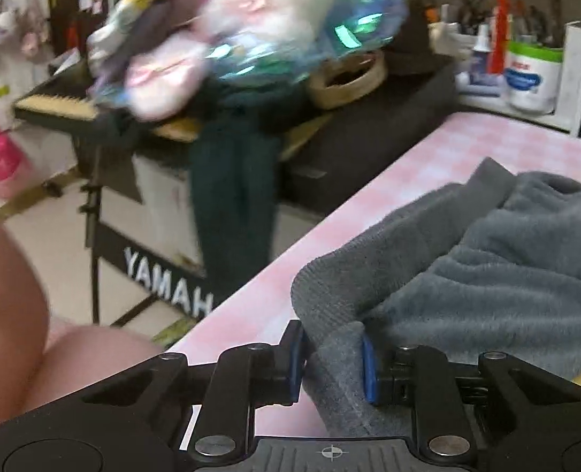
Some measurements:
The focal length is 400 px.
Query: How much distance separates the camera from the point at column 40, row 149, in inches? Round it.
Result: about 72in
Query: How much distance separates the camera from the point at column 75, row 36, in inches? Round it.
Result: about 60in
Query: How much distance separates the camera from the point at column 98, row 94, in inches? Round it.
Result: about 16in
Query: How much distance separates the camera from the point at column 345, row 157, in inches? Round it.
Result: about 13in
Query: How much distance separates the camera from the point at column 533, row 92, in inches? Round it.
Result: about 18in
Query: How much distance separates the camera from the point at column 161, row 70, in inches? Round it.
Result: about 13in
